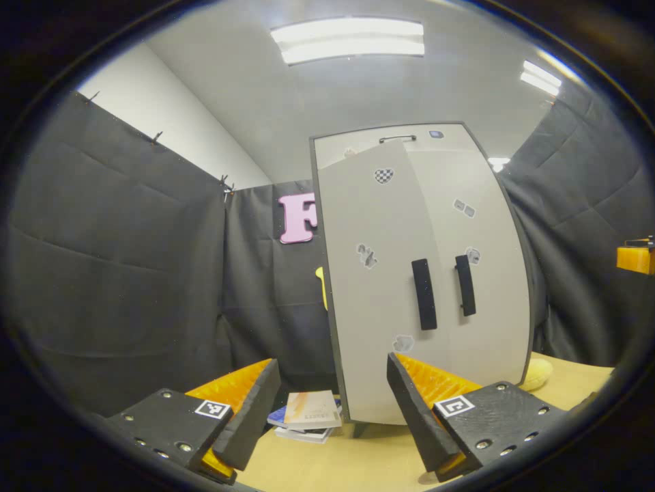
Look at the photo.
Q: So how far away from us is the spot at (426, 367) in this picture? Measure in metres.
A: 0.100
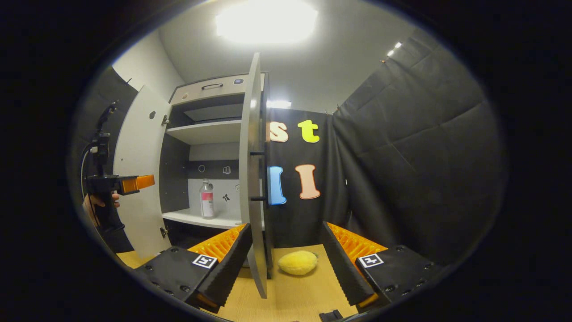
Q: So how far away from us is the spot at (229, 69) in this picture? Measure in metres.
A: 1.748
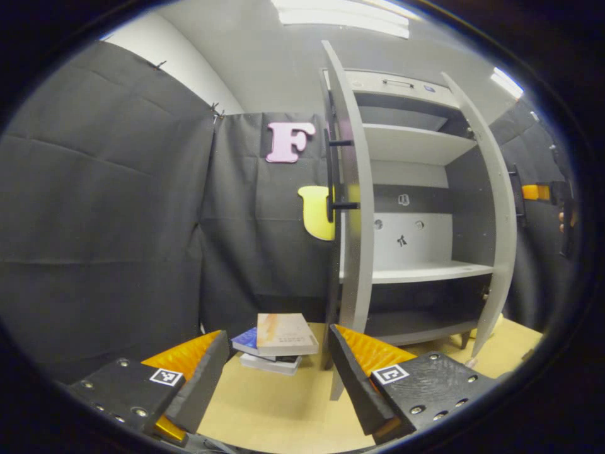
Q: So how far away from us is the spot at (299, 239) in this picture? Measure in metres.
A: 0.897
